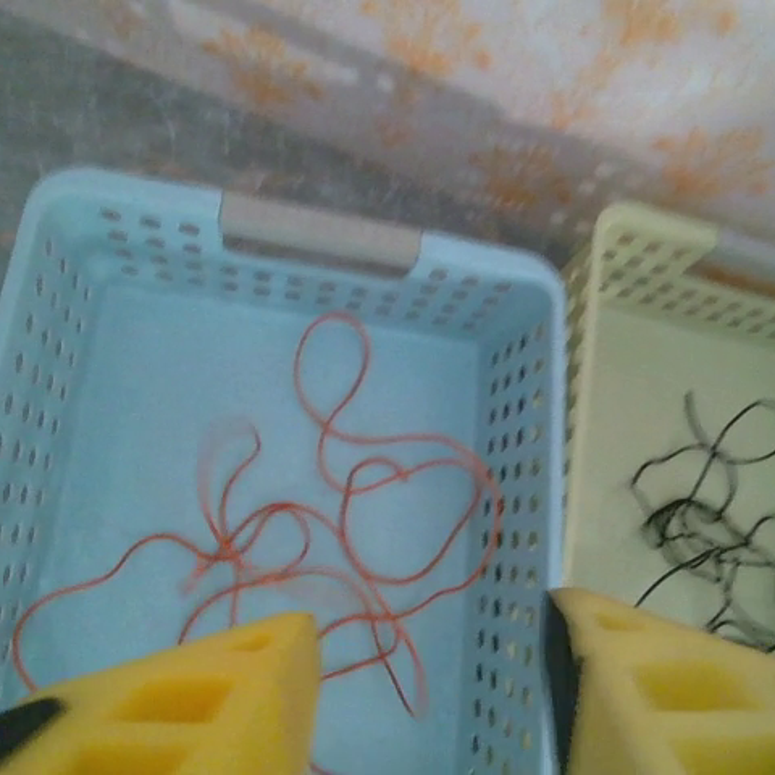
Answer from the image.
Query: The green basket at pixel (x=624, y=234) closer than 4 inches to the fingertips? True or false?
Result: False.
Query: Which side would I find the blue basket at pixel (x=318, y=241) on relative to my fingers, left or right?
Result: left
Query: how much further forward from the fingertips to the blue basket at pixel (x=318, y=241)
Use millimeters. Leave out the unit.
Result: 185
